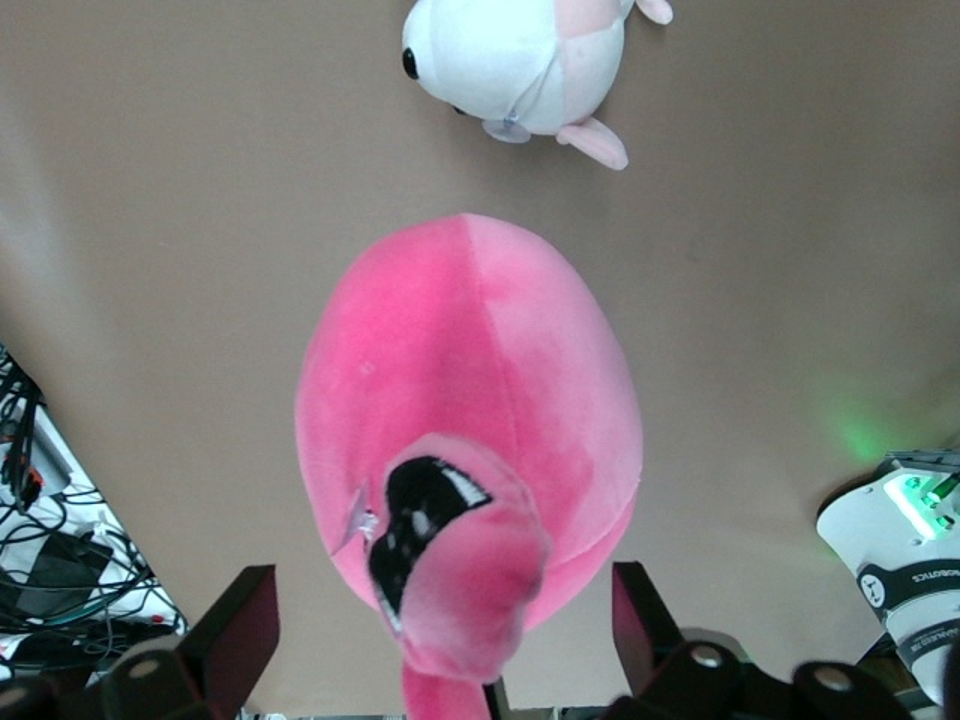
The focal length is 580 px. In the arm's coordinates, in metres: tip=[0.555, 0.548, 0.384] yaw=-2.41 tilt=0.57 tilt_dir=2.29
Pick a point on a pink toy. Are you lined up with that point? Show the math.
Pink toy: pixel (468, 419)
Spot straight below the gripper: (445, 573)
Offset right in the picture ≈ 0.007 m
Offset up in the picture ≈ 0.017 m
Picture right, in the arm's axes = (cos(yaw), sin(yaw)) = (cos(-2.41), sin(-2.41)) = (-0.744, -0.668)
Picture up, in the arm's axes = (-sin(yaw), cos(yaw)) = (0.668, -0.744)
Move = offset right × picture right + offset up × picture up = 0.007 × (-0.744, -0.668) + 0.017 × (0.668, -0.744) = (0.006, -0.017) m
Goal = tip + move = (0.555, 0.548) + (0.006, -0.017) = (0.561, 0.531) m
Length of the move = √(0.006² + (-0.017)²) = 0.018 m
Lined up (within 0.02 m)? 0.018 < 0.02, so yes
